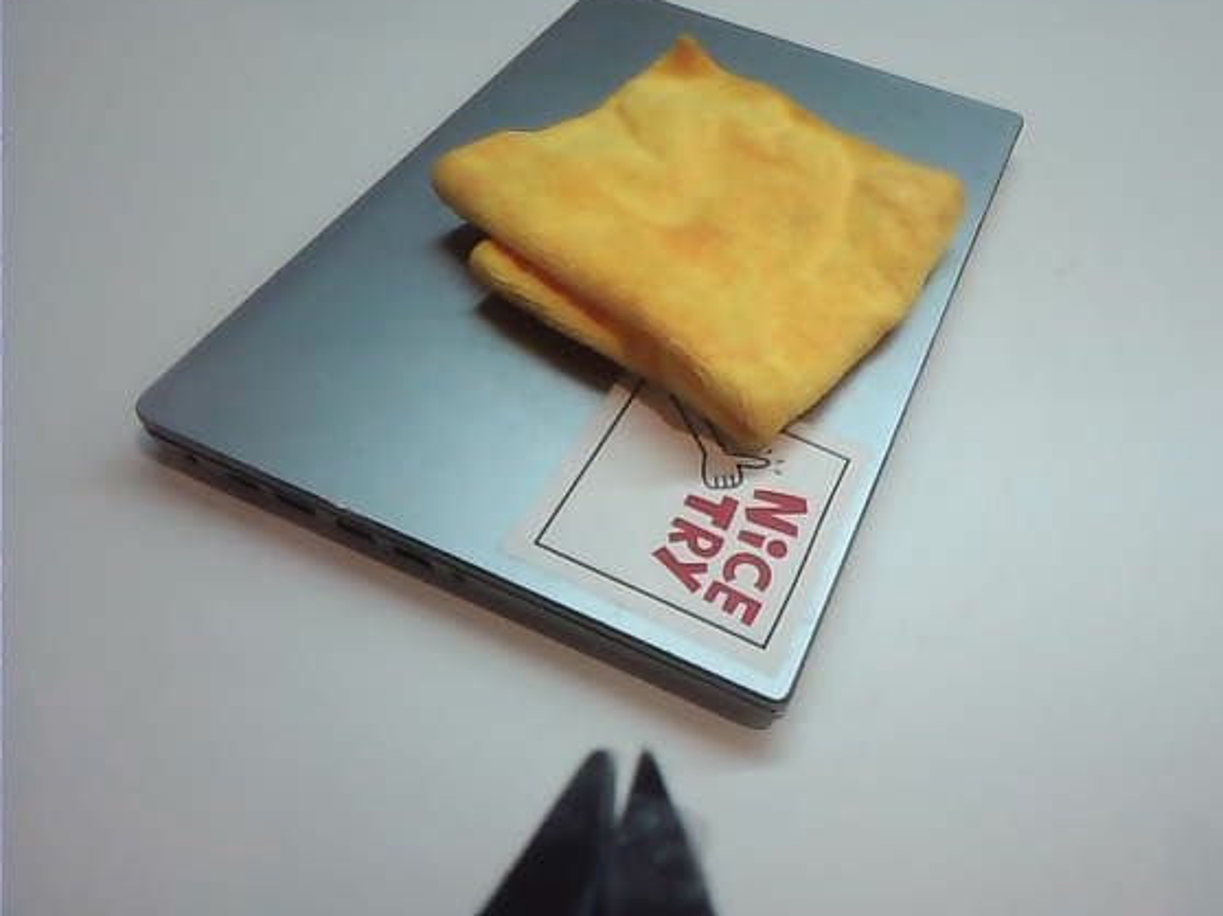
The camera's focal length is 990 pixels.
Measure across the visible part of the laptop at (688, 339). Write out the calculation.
Physical size ≈ 22.8 cm
Endpoints: (356, 204), (900, 426)
Size in pixels = sqrt((900 - 356)^2 + (426 - 204)^2) = 588 px
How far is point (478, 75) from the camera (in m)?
0.496
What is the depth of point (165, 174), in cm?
42.6
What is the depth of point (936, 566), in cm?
33.4
